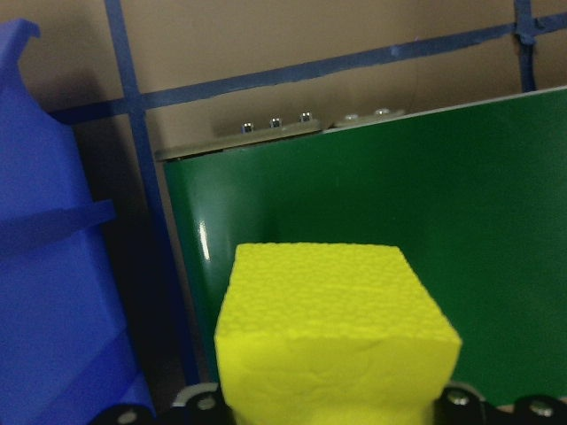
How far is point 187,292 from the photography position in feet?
0.901

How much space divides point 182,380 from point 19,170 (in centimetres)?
17.2

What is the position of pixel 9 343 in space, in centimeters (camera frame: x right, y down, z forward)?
(-11.3, 5.3, 16.6)

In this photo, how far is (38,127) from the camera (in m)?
0.217

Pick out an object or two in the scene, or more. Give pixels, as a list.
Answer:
- block [333, 328]

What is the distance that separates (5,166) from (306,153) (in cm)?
13.7

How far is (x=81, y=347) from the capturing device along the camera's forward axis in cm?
21.5

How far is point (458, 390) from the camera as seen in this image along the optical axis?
0.115 metres

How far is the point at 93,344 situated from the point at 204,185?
114 mm

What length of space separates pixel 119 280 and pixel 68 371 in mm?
83

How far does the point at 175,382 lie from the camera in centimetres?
28.4

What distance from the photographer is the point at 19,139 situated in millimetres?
199

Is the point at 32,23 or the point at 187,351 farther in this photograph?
the point at 187,351

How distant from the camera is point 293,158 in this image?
190 mm

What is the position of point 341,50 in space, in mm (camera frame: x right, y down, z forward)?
(33, -99, 249)

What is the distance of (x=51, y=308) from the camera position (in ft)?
0.648

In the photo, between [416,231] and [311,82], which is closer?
[416,231]

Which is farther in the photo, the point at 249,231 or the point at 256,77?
the point at 256,77
